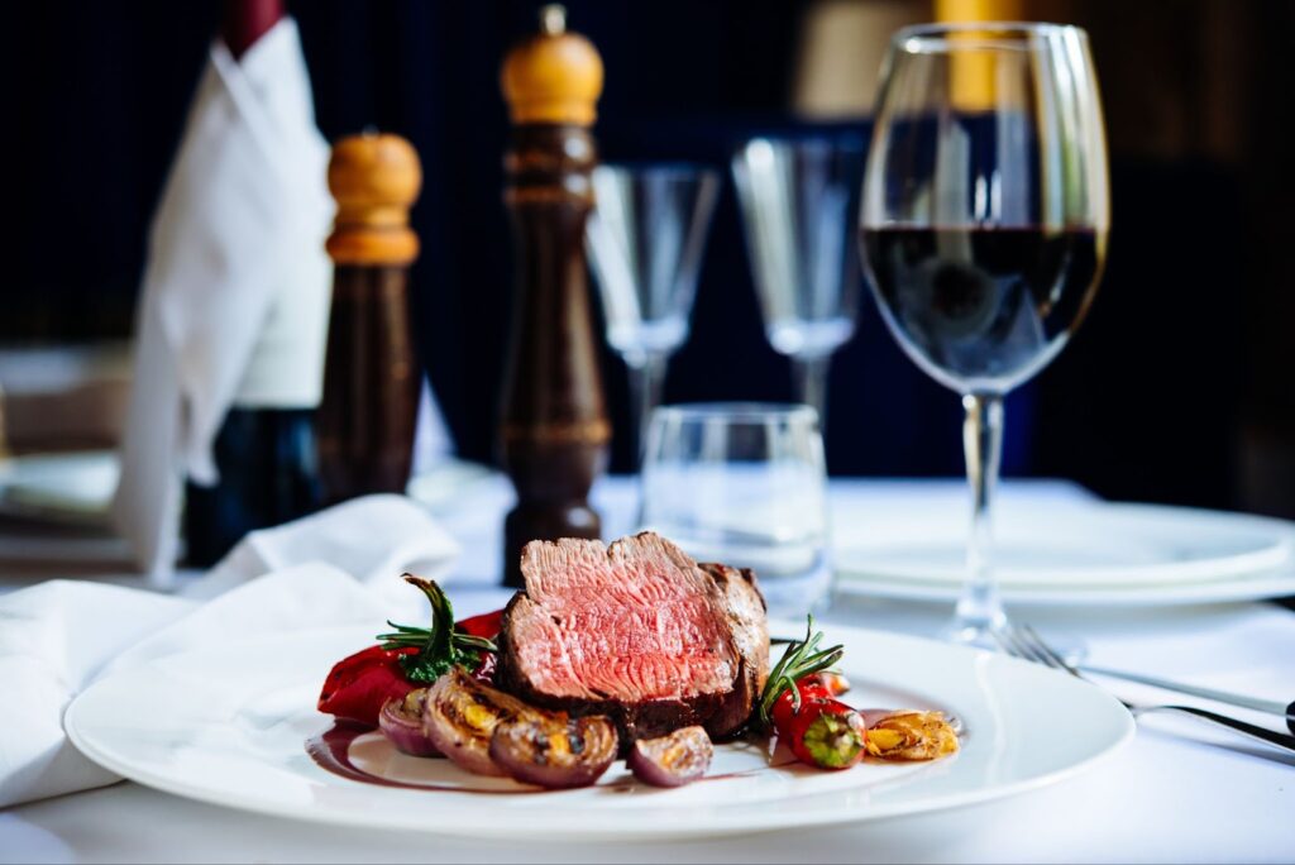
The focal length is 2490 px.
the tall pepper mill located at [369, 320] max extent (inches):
6.0
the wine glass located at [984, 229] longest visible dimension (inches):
9.1
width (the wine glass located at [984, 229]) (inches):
3.6
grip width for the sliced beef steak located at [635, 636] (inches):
3.2
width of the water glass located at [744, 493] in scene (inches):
3.6
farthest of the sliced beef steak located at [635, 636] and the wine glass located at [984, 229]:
wine glass
